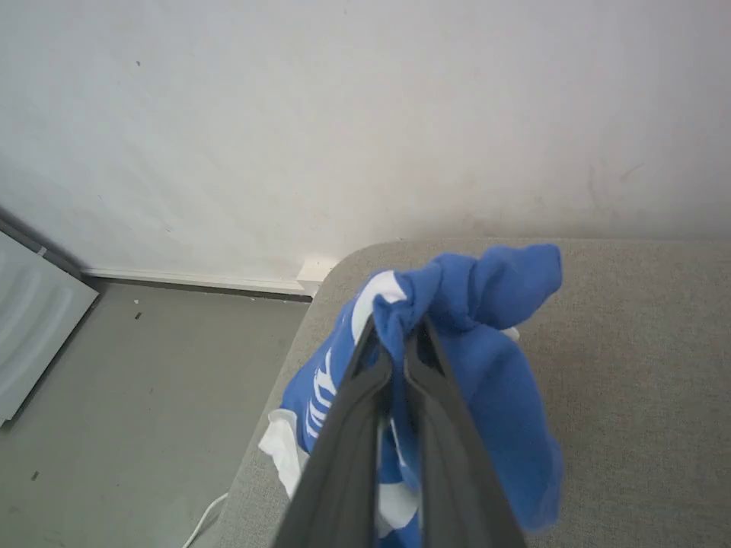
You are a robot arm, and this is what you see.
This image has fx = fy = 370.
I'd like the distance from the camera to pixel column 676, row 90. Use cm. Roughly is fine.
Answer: The depth is 28 cm.
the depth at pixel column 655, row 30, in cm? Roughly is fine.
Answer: I'd estimate 26 cm.
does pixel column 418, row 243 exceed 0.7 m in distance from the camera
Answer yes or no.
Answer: no
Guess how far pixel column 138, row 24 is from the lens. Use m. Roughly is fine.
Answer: Maybe 0.48 m.
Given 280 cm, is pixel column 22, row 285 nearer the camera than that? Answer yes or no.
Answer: yes
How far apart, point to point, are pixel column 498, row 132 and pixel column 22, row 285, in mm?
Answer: They're about 1341 mm apart.
